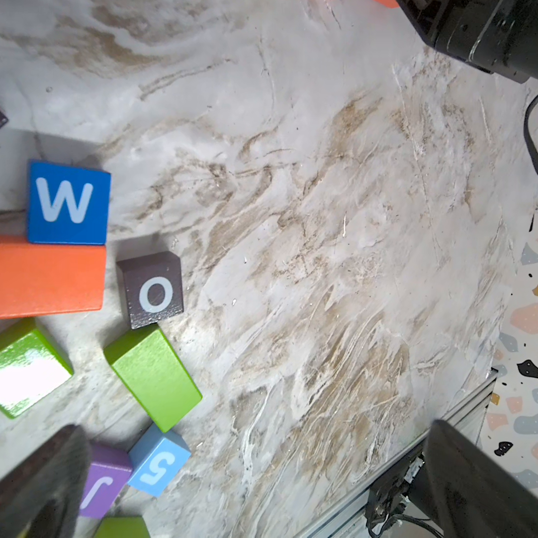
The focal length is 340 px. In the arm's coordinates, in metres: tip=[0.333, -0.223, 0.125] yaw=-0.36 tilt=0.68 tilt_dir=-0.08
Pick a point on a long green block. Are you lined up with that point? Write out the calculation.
Long green block: at (144, 360)
Going straight down, the gripper lands at: (138, 310)
Offset right in the image ~ 0.000 m
Offset up in the image ~ -0.027 m
Image right, in the arm's axes = (cos(yaw), sin(yaw)) = (cos(-0.36), sin(-0.36)) = (0.936, -0.352)
Image up, in the arm's axes = (-sin(yaw), cos(yaw)) = (0.352, 0.936)
Move = offset right * image right + offset up * image up = 0.000 * (0.936, -0.352) + (-0.027) * (0.352, 0.936) = (-0.010, -0.025) m
New position = tip + move = (0.333, -0.223) + (-0.010, -0.025) = (0.323, -0.248) m
Distance to move = sqrt((-0.010)**2 + (-0.025)**2) = 0.027 m
Lined up (within 0.02 m)? 0.027 >= 0.02, so no
